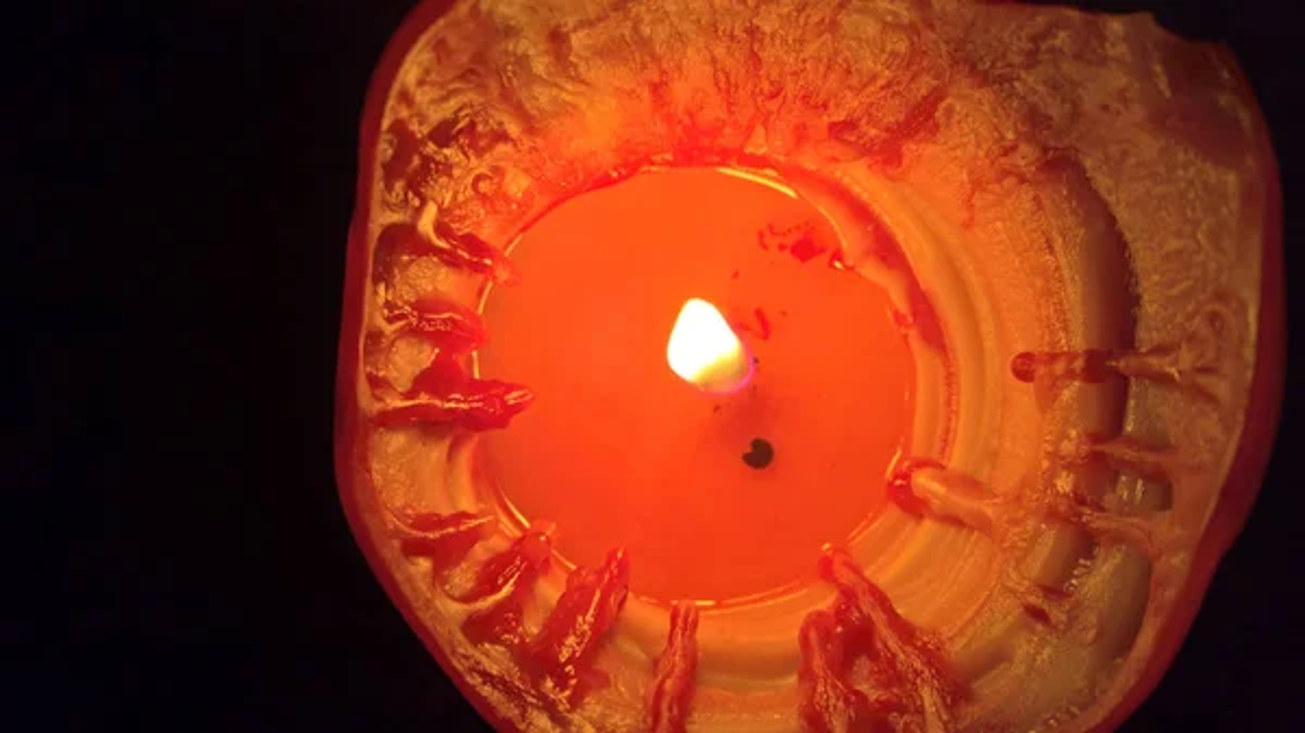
How far away does the candle flame sit from the point where this was shot (inches)?
Answer:
6.7 inches
The candle flame: how wide (inches)?
Answer:
0.3 inches
